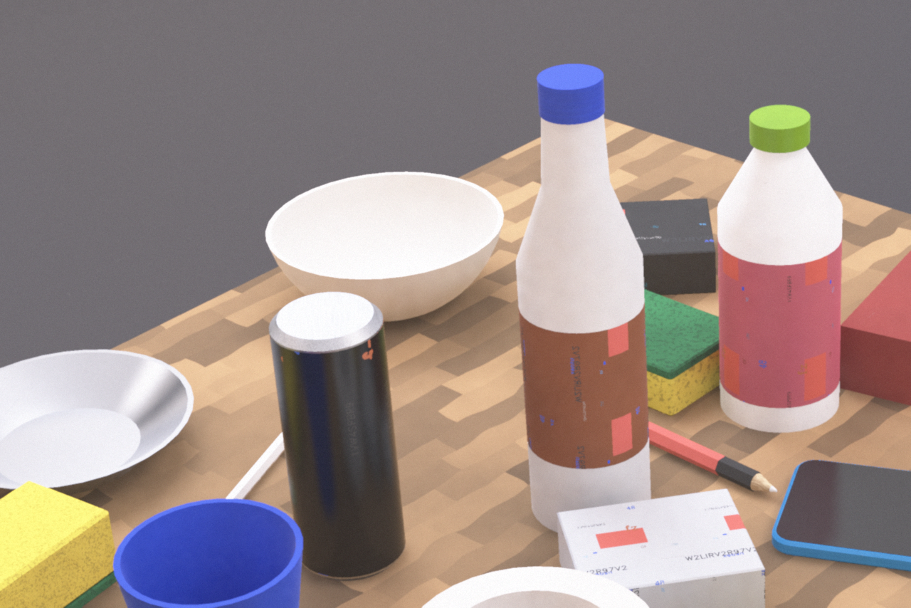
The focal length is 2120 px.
Can you tell how far the can is from the camera (inches)? -> 38.6 inches
Out of the bowl near 388,239 and the bottle near 779,281, which one is the farther away? -> the bowl
What's the minimum gripper opening that fits around the can (inches)? -> 2.0 inches
What's the bottle near 779,281's width (inches)? -> 2.4 inches
How far is the box near 668,550 to the bowl near 388,239 (inches)? -> 15.5 inches
